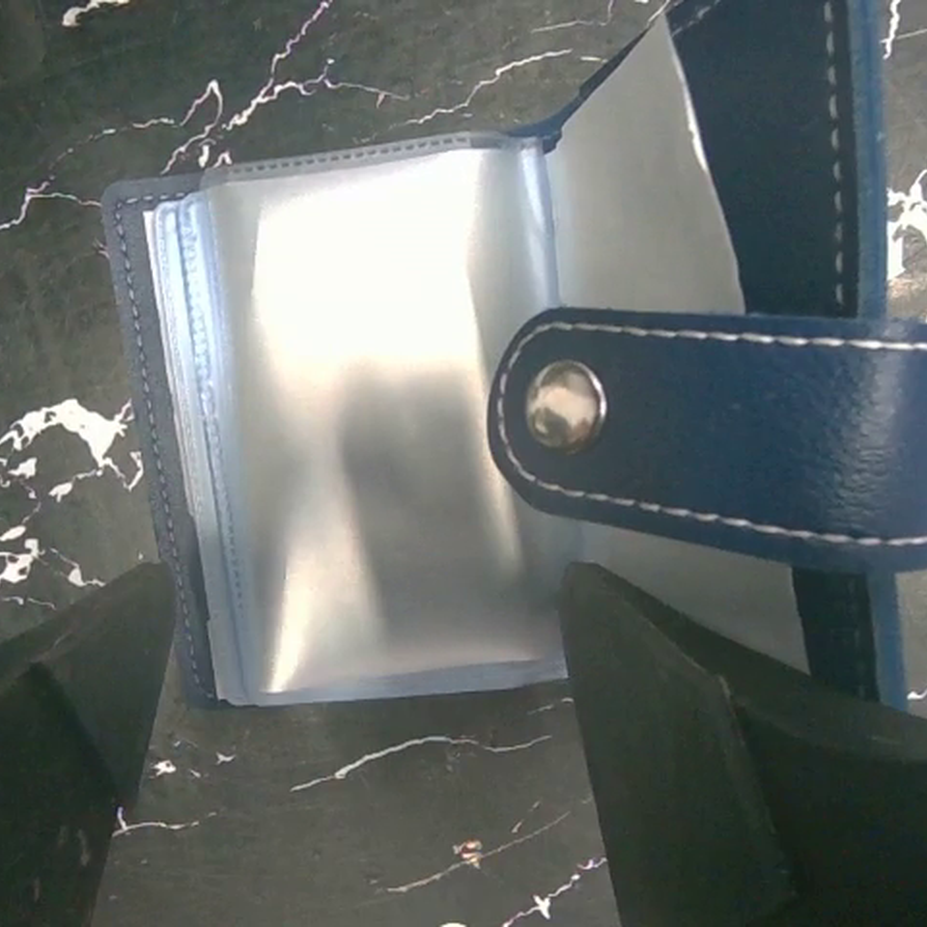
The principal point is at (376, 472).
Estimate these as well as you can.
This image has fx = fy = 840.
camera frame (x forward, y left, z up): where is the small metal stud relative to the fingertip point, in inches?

[-2.4, -1.1, 1.0]

